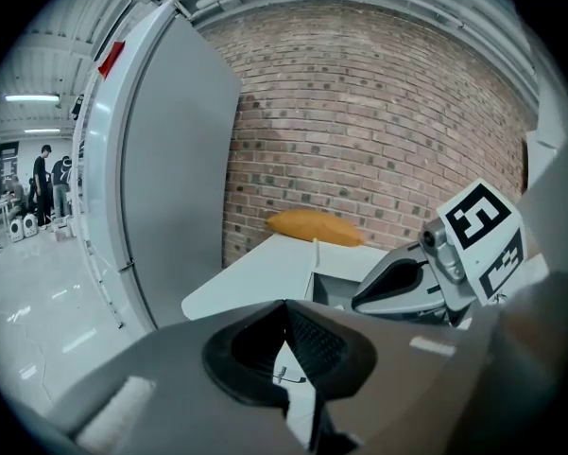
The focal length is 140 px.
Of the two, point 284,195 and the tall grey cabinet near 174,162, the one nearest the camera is the tall grey cabinet near 174,162.
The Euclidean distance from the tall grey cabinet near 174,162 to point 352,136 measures 29.3 inches.
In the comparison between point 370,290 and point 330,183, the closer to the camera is point 370,290.
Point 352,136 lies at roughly 22.6 inches from the camera.
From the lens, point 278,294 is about 10.9 inches away.
